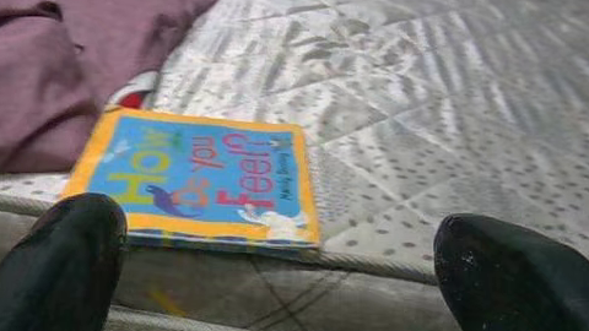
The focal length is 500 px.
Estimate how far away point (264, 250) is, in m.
0.354
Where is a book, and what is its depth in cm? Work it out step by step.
Location: (195, 180)
Endpoints: (74, 169), (312, 193)
Size in the image = √((312 − 74)² + (193 − 169)²) = 239 px
Actual size ≈ 19.3 cm
Distance from the camera = focal length × actual size / size in the image = 500 × 19.3 / 239 = 40.4 cm
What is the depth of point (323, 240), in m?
0.376
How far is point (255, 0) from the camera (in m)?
0.777
